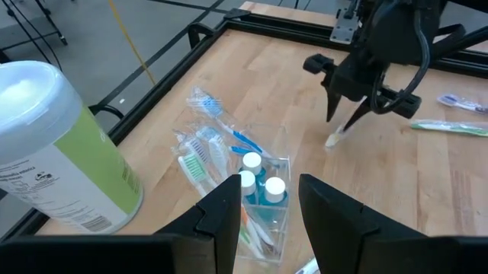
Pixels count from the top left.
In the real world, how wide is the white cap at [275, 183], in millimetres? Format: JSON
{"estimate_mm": 21}
